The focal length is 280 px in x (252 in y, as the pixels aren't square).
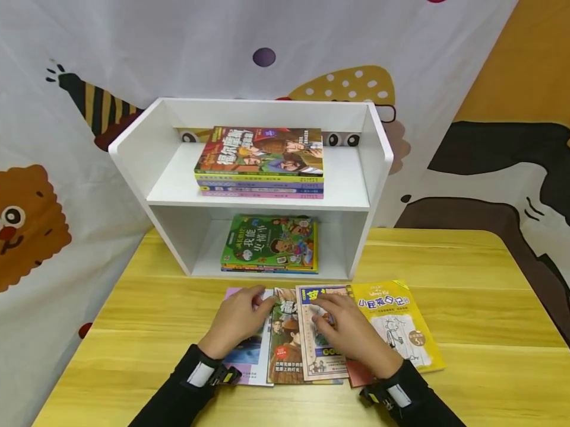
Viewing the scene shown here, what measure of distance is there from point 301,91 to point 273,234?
37.8 centimetres

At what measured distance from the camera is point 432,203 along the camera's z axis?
709 mm

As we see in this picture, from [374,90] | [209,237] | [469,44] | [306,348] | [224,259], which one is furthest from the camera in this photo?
[209,237]

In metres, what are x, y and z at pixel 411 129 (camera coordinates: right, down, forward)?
(0.246, -0.183, 0.530)

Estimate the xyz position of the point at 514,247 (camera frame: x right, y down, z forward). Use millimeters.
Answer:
(612, 101, 710)

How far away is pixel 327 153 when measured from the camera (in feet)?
1.943

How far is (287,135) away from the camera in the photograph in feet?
1.667

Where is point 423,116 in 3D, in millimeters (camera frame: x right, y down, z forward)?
(260, -202, 508)

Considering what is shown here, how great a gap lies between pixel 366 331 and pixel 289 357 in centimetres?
16.8

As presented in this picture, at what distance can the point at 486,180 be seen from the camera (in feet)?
2.135

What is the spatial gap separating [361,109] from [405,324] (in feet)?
1.620

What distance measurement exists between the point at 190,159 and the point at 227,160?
0.143 metres

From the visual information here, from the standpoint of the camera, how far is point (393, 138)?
551 mm

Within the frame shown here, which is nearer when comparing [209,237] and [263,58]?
[263,58]

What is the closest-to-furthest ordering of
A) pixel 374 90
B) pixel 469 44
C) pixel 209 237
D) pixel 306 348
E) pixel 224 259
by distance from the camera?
1. pixel 469 44
2. pixel 374 90
3. pixel 306 348
4. pixel 224 259
5. pixel 209 237

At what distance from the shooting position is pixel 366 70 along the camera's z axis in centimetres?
46.8

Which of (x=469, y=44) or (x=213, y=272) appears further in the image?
(x=213, y=272)

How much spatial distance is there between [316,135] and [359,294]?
0.394 m

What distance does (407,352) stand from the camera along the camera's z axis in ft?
1.749

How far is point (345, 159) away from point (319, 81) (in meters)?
0.169

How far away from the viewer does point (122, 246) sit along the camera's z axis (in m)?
0.728

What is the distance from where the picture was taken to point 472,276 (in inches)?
26.34
